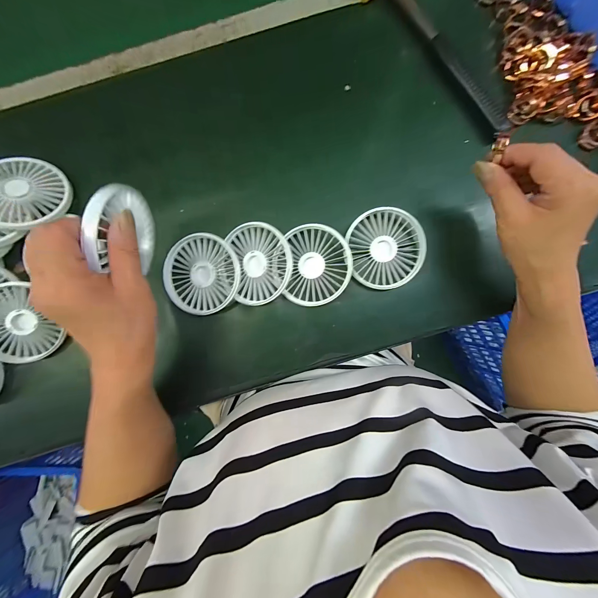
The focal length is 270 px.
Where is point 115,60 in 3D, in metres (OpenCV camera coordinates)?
(-0.224, -0.290, 0.325)

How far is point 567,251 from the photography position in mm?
220

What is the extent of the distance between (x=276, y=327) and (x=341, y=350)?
8.1 centimetres

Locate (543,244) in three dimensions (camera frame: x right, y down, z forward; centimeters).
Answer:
(20.0, -4.5, 21.9)

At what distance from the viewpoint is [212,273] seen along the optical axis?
11.84 inches

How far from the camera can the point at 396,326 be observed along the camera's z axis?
31.6cm

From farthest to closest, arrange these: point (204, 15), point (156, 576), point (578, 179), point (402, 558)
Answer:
point (204, 15) → point (578, 179) → point (156, 576) → point (402, 558)

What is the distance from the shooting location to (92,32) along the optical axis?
1.899 ft

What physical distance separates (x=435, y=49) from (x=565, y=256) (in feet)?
0.871

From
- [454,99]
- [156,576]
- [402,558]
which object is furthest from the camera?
[454,99]

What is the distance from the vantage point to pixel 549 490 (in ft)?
0.534

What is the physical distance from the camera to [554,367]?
26.6 centimetres

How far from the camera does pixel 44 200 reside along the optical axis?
293 mm

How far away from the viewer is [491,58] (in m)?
0.317

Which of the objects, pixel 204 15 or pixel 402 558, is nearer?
pixel 402 558

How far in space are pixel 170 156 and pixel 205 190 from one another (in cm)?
5.8

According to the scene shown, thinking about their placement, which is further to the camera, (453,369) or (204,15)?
(453,369)

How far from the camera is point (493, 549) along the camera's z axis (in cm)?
13.1

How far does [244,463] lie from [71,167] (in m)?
0.378

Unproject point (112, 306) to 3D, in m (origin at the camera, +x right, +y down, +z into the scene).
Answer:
(-0.134, 0.006, 0.193)

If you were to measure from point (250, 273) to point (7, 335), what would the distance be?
27.9 centimetres

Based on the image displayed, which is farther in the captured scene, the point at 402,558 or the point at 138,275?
the point at 138,275

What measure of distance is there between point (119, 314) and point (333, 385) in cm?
19.0
